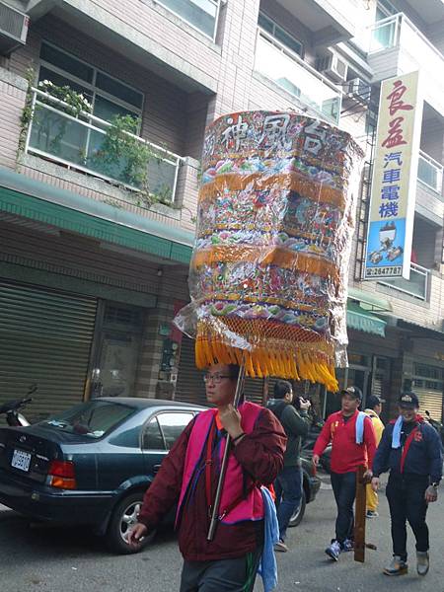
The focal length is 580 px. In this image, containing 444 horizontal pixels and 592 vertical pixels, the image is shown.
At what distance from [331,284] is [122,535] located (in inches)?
133

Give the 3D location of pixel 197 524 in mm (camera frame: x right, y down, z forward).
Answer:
(-117, 1107, 2818)

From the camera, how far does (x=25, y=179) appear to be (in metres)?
8.16

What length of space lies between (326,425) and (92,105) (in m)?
7.85

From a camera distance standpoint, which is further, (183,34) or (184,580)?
(183,34)

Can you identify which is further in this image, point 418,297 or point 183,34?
point 418,297

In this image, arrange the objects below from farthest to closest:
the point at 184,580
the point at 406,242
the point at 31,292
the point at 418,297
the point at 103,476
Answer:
the point at 418,297, the point at 406,242, the point at 31,292, the point at 103,476, the point at 184,580

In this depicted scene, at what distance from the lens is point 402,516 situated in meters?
5.76

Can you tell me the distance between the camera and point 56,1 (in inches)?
374

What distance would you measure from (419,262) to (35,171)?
14.8m

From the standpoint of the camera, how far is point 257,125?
3414mm

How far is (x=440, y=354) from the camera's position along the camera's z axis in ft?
67.5

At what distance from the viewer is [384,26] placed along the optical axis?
18.4 meters

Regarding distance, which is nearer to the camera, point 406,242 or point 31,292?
point 31,292

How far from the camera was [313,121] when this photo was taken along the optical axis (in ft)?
11.0

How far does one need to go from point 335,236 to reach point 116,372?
27.4 ft

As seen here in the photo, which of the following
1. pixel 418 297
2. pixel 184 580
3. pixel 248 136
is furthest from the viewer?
pixel 418 297

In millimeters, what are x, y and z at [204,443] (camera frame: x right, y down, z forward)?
(-89, 756, 2982)

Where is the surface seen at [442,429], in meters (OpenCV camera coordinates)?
(6.72, 4.08, 17.73)

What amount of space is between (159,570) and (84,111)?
7728 mm

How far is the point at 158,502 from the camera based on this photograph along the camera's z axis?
9.67 ft

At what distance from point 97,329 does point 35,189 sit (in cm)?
334

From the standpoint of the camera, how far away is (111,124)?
10375 mm
